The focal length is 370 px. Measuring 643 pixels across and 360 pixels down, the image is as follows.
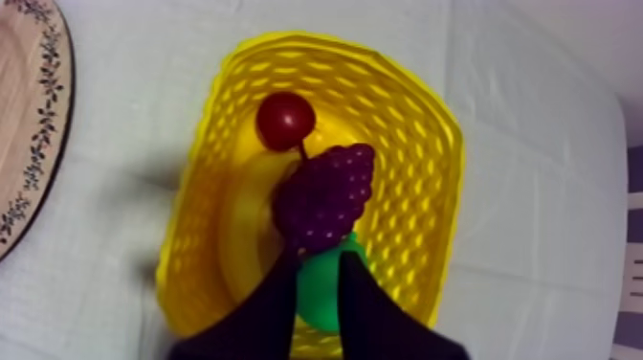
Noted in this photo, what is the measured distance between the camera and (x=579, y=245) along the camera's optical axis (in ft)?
1.467

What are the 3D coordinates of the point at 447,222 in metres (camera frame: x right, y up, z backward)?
(0.081, -0.029, -0.251)

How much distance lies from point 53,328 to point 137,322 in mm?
79

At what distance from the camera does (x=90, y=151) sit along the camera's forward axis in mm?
256

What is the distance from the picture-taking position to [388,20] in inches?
14.62

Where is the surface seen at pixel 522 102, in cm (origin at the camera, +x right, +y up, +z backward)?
(25.0, 10.2, -43.2)

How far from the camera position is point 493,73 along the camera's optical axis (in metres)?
0.418

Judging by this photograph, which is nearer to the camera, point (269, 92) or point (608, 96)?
point (269, 92)

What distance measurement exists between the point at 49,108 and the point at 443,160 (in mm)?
320

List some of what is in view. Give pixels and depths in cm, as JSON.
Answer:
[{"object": "purple grapes", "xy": [325, 196], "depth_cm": 26.9}, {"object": "small red fruit", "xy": [285, 120], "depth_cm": 27.6}, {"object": "green pear", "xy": [321, 283], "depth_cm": 25.7}, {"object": "banana", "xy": [245, 230], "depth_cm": 28.6}, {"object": "basket", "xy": [422, 124], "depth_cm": 27.8}]

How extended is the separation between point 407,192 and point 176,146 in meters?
0.192

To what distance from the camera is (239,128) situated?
0.283 meters

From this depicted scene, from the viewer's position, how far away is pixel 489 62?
0.418 meters

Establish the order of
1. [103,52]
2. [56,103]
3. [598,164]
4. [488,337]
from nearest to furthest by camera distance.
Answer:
[56,103]
[103,52]
[488,337]
[598,164]

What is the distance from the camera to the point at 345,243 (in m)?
0.288

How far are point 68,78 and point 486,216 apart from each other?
1.413ft

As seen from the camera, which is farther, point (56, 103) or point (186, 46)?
point (186, 46)

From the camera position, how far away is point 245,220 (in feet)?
0.941
